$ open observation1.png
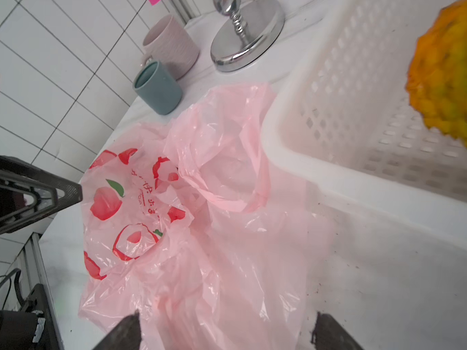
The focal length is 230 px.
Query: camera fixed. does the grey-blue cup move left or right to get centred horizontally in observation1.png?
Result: right
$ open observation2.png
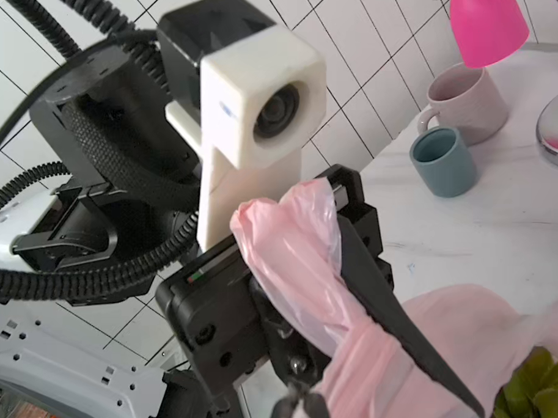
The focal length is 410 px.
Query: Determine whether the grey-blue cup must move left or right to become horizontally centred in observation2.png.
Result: left
